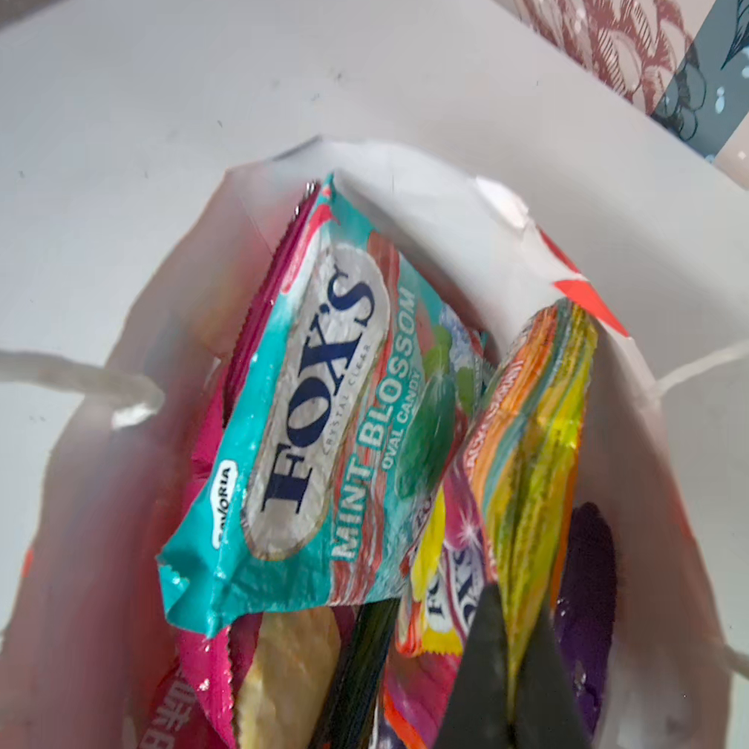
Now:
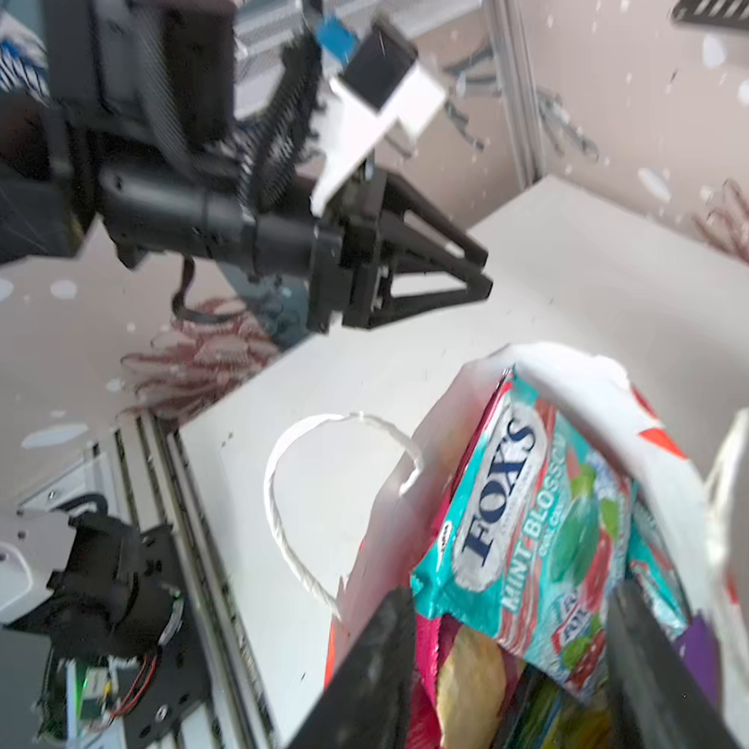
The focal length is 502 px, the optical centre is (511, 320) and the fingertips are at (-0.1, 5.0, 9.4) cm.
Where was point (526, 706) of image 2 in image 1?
[360, 629]
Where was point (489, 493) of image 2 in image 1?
[302, 401]
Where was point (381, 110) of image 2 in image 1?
out of view
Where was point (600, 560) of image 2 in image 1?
[456, 450]
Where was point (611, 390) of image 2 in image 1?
[489, 226]
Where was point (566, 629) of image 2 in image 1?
[418, 546]
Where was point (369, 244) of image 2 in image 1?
out of view
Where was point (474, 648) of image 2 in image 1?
[293, 630]
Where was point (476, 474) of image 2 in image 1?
[278, 372]
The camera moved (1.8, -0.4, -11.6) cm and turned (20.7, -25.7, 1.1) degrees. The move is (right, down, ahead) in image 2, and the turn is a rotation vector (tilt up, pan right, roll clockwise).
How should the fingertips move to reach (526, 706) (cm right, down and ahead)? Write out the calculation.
Same point in image 1: (360, 629)
Lens distortion: small
Corrected for the turn = (360, 629) rotated by (-20.7, 25.7, -1.1) degrees = (590, 949)
Disparity in y = 949 − 706 = 243 px
Pixels from centre = 949 − 320 = 629 px
Depth = (focal length × move down − pixels from centre × move ahead) / disparity = (502 × (-0.4) − 629 × (-11.6)) / 243 = (-200.8 − (-7296.4)) / 243 = 7095.6 / 243 = 29.2 cm
Right of the camera ≈ 0.9 cm
Down from the camera ≈ 21.1 cm
Offset = (right, down, depth) − fingertips = (0.9, 21.1, 29.2) − (-0.1, 5.0, 9.4) = (1.0, 16.1, 19.8) cm
Is that point where the fingertips would close? no
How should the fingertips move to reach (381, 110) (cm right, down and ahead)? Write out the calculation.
Same point in image 1: out of view, so can't triangulate
Depth ≈ 24.4 cm
Right of the camera ≈ -6.3 cm
Down from the camera ≈ -9.6 cm
Offset = (right, down, depth) − fingertips = (-6.3, -9.6, 24.4) − (-0.1, 5.0, 9.4) = (-6.2, -14.6, 15.0) cm
Is that point where the fingertips would close? no
